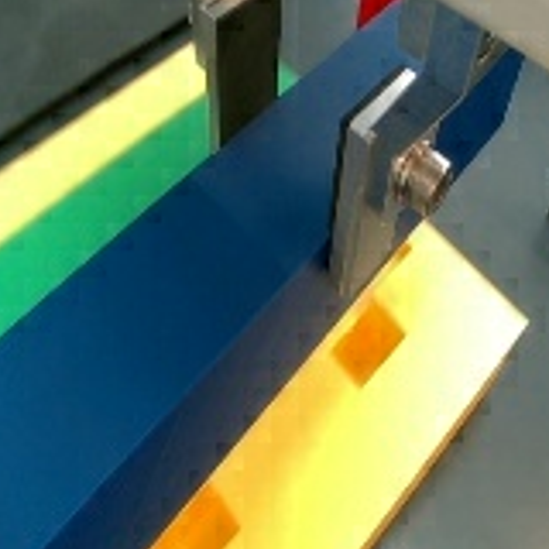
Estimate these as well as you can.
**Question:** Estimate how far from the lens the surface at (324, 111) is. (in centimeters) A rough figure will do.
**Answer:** The depth is 15 cm.

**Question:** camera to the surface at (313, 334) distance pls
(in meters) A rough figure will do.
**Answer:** Somewhere near 0.15 m.

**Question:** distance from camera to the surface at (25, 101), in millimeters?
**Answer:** Its depth is about 370 mm.

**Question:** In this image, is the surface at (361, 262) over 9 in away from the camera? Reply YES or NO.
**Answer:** NO

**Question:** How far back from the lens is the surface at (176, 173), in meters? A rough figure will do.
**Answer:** It's roughly 0.25 m from the lens.

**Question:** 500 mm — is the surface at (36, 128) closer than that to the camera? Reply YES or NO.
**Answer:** YES

